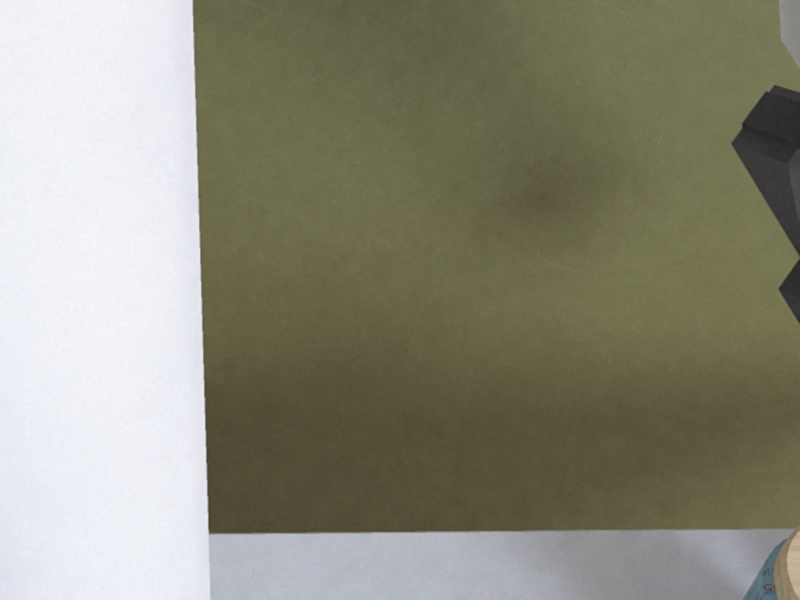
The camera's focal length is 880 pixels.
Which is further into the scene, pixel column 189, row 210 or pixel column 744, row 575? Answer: Pixel column 744, row 575 is deeper.
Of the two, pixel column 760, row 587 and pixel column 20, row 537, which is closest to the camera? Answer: The closer one is pixel column 20, row 537.
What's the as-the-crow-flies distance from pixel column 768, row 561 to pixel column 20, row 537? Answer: Looks like 35.7cm.
